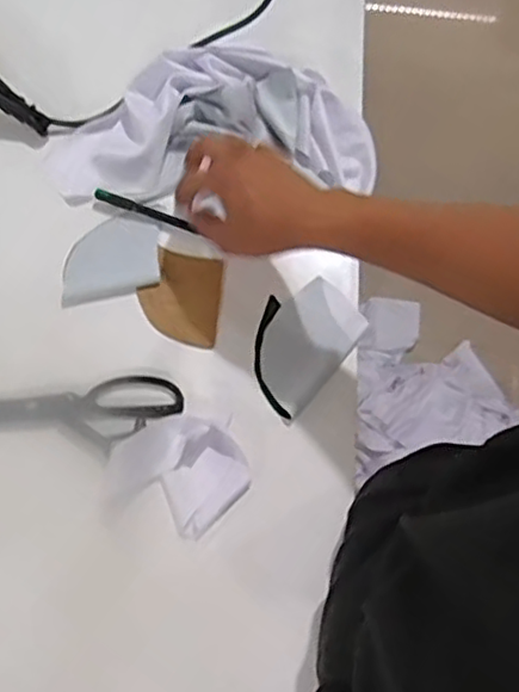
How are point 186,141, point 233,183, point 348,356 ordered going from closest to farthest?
point 233,183, point 348,356, point 186,141

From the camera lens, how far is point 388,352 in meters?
1.549

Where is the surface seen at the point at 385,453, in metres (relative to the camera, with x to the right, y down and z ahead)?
(0.245, 0.210, 1.364)

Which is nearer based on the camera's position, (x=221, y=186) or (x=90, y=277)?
(x=221, y=186)

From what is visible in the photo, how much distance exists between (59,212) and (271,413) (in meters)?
0.281

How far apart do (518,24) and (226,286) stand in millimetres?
1644

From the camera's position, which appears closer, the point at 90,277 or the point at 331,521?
the point at 331,521

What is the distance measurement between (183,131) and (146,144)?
4.6 centimetres

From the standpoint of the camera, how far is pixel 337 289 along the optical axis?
26.17 inches

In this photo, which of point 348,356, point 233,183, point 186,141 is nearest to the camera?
point 233,183

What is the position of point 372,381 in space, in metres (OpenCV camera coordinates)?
(0.229, 0.073, 1.438)

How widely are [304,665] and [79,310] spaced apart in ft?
1.184

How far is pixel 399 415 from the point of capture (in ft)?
4.592

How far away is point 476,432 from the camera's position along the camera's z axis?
143.2 cm

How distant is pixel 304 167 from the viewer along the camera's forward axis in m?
0.695

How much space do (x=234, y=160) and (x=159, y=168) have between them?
134 millimetres

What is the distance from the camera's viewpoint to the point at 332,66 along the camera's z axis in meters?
0.781

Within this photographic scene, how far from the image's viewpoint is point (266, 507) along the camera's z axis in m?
0.578

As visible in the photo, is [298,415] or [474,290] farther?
[298,415]

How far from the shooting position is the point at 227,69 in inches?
27.57

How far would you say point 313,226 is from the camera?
0.540 meters

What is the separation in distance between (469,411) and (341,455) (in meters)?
0.925

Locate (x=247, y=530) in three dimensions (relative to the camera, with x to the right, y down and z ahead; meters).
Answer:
(-0.010, 0.152, 0.571)
